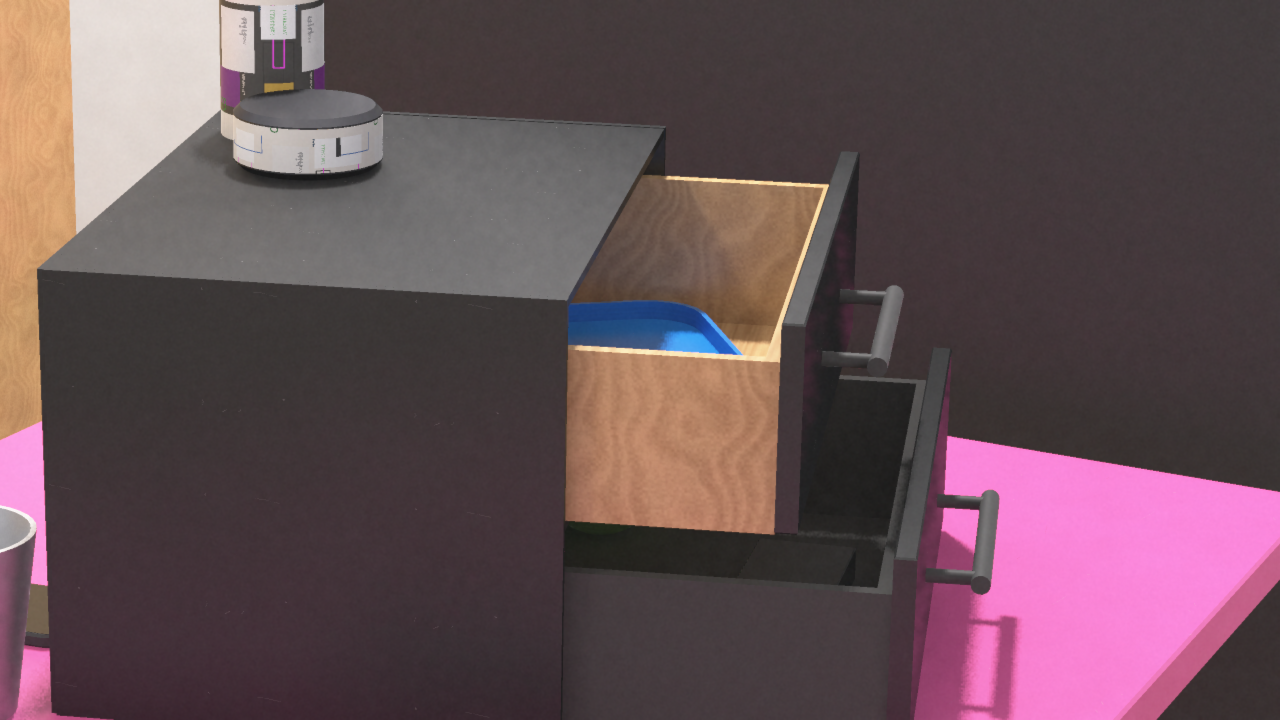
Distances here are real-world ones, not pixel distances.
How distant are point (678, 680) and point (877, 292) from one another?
0.29 meters

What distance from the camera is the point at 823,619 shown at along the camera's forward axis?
1.70 meters

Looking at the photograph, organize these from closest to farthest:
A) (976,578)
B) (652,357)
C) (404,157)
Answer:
(652,357) < (976,578) < (404,157)

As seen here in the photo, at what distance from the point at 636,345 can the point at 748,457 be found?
1.008 ft

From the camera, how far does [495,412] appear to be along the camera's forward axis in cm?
168.1

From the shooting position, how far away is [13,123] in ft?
8.01

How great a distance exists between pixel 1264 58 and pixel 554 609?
716 millimetres

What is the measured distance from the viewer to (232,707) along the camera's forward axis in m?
1.75

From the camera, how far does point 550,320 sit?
1.66 meters

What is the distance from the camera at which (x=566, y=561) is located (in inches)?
77.76

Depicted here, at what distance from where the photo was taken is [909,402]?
203.4 cm

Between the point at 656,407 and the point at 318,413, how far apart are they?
171 millimetres

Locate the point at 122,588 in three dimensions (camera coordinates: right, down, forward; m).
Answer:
(-0.268, 0.118, 1.737)

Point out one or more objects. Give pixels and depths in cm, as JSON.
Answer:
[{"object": "can", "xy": [308, 134], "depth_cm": 186.7}]

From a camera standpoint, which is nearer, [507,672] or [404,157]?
[507,672]

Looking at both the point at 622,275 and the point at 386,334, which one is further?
the point at 622,275

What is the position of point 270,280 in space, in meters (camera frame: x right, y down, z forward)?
(-0.185, -0.040, 1.681)

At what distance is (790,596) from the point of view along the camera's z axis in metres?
1.70
